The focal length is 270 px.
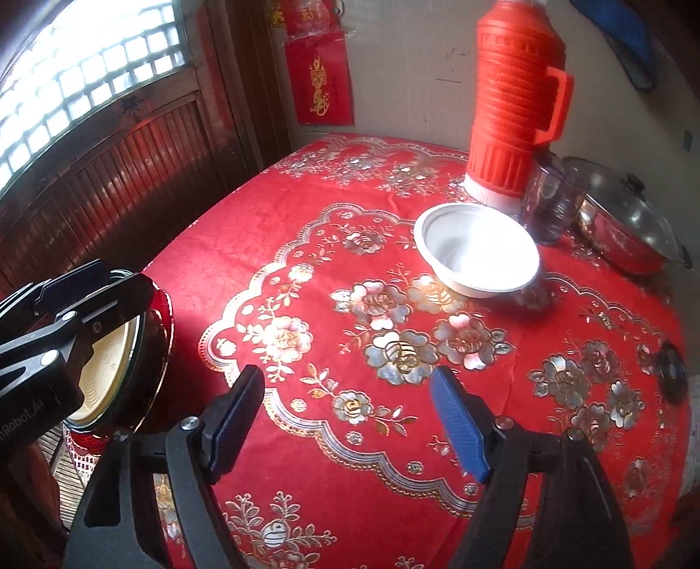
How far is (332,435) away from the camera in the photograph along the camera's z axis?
183mm

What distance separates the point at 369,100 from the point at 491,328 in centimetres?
56.1

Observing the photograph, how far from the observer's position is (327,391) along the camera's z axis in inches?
8.09

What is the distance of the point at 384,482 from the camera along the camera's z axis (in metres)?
0.157

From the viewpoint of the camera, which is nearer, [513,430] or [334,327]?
[513,430]

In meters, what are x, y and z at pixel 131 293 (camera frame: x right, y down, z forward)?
(-0.094, -0.001, 0.089)

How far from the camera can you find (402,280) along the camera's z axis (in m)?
0.270

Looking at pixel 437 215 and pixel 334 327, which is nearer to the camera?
pixel 334 327

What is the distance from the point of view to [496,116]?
0.804 feet

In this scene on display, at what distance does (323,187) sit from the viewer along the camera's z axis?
16.06 inches

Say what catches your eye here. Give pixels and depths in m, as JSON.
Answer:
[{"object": "white bowl", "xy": [477, 252], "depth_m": 0.276}, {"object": "orange thermos", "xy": [512, 101], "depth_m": 0.214}]

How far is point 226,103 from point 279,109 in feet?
0.519

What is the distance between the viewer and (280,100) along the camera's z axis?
1.946 ft

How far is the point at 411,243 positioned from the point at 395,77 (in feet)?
1.393

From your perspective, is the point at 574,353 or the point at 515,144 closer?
the point at 574,353

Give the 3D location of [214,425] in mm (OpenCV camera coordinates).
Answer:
(-43, 41, 72)

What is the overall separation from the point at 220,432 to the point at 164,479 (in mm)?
191

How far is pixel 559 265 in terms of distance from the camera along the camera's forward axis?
261 mm
